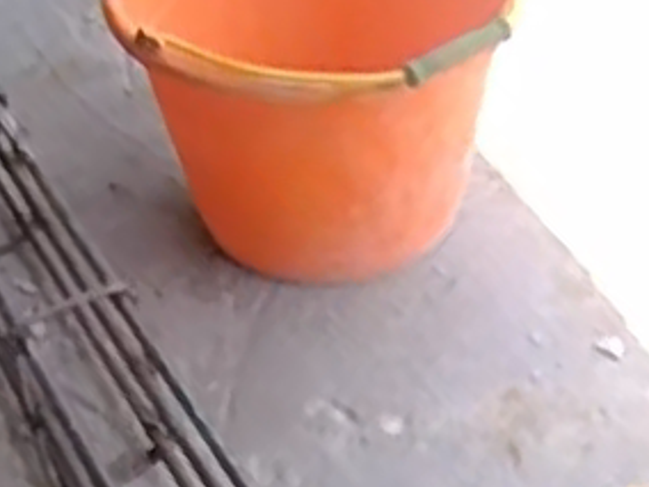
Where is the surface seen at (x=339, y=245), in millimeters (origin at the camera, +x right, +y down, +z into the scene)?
(11, 2, 1000)

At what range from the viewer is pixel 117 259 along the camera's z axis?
44.40 inches

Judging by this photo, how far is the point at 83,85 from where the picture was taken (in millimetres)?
1302

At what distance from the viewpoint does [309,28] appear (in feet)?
3.681

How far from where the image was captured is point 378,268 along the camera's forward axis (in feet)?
3.417

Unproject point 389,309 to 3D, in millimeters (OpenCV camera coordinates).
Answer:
(49, 49, 1029)

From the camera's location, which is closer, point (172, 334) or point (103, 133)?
point (172, 334)

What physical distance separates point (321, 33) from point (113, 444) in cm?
38.9

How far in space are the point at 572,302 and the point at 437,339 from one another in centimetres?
10.4

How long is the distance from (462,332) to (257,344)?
0.498 ft

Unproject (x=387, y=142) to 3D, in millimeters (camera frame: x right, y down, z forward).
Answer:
(42, -68, 925)

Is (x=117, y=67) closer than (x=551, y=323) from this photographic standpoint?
No

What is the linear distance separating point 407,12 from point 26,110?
14.62 inches

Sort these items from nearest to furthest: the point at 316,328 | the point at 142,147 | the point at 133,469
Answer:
the point at 133,469 → the point at 316,328 → the point at 142,147

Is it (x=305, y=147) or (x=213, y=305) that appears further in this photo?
(x=213, y=305)

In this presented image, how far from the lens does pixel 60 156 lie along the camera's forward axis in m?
1.243

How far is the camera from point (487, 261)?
1061 mm

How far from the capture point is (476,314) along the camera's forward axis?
102.6cm

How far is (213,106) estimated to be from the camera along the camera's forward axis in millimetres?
940

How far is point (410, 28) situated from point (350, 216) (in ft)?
0.807

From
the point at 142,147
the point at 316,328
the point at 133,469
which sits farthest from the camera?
the point at 142,147

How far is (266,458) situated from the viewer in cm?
94.5
